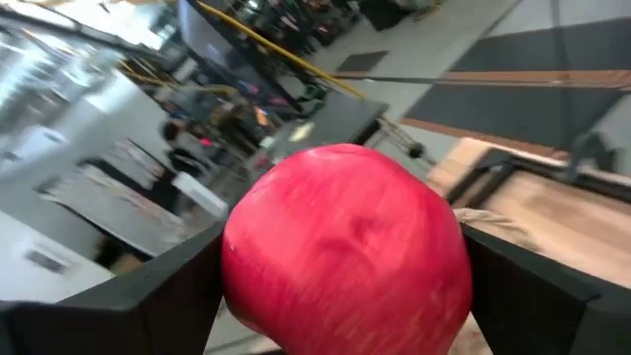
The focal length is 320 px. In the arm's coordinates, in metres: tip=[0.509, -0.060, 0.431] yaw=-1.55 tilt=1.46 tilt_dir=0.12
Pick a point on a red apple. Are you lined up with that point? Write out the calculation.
Red apple: at (345, 246)
Where the gripper would land if lowered straight down: (343, 233)
Gap right in the image ≈ 0.009 m
Gap up in the image ≈ -0.026 m
Image right, in the arm's axes = (cos(yaw), sin(yaw)) = (cos(-1.55), sin(-1.55)) = (0.021, -1.000)
Image up, in the arm's axes = (-sin(yaw), cos(yaw)) = (1.000, 0.021)
Move = gap right · image right + gap up · image up = 0.009 · (0.021, -1.000) + (-0.026) · (1.000, 0.021) = (-0.026, -0.010) m
Goal = tip + move = (0.509, -0.060) + (-0.026, -0.010) = (0.483, -0.070) m
Length of the move = √((-0.026)² + (-0.010)²) = 0.028 m
Lined up (within 0.02 m)? 0.028 ≥ 0.02, so no
